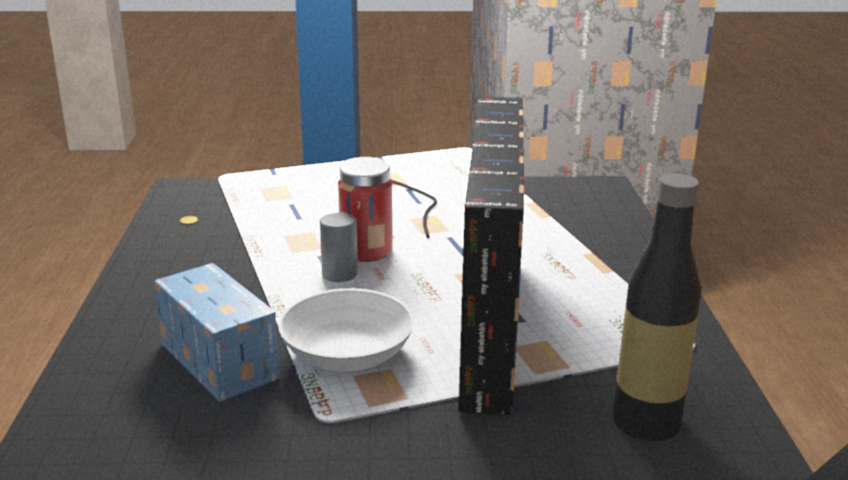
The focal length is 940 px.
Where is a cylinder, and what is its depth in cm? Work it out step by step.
Pixel: (338, 246)
Edges: (320, 247), (356, 246)
Apparent size = sqrt((356 - 320)**2 + (247 - 246)**2) = 36 px
Real size ~ 4.0 cm
Distance from the camera = focal length * real size / apparent size = 940 * 4.0 / 36 = 104.4 cm
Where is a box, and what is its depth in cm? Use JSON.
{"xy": [218, 330], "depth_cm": 83.5}
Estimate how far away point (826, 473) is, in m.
0.661
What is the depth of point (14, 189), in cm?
300.0
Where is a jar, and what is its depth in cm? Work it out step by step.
Pixel: (368, 205)
Edges: (365, 158), (365, 261)
Apparent size = 261 - 158 = 103 px
Real size ~ 12.1 cm
Distance from the camera = focal length * real size / apparent size = 940 * 12.1 / 103 = 110.4 cm
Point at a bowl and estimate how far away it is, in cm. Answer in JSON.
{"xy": [346, 328], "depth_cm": 96.6}
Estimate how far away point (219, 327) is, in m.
0.840
